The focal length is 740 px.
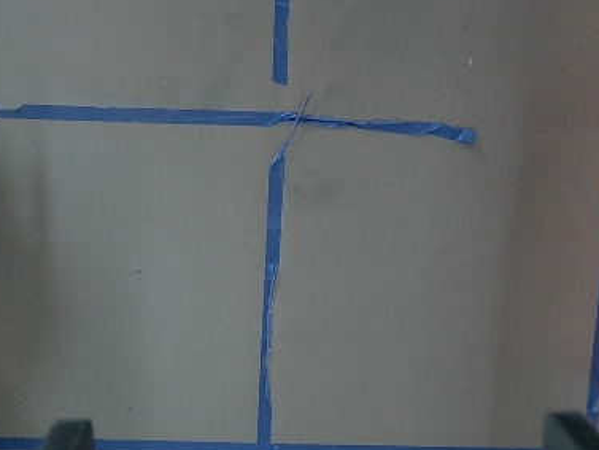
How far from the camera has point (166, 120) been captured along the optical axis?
485 mm

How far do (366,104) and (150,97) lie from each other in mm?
144

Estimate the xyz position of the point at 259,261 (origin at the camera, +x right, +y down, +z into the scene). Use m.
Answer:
(-0.027, 0.025, 0.510)

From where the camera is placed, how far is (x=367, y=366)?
53.1 cm

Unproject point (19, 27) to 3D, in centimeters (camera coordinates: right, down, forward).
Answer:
(-18.3, -12.9, 46.6)

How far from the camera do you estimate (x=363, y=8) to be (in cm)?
48.0

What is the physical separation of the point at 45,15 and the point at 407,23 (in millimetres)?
238

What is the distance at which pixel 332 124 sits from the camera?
49.4 centimetres

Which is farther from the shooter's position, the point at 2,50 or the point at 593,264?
the point at 593,264

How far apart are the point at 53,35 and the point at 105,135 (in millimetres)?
74

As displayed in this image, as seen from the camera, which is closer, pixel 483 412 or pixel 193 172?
pixel 193 172

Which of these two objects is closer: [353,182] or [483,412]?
[353,182]

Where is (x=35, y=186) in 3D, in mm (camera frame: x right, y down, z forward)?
(-178, -25, 488)

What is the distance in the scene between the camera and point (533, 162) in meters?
0.51

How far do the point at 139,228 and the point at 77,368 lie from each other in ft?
0.36

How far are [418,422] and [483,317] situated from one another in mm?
88

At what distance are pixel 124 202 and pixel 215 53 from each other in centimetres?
11.8

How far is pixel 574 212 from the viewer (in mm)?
520

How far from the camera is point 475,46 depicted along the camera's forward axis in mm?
491

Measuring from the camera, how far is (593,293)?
0.53m

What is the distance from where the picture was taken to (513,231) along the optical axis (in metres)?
0.52
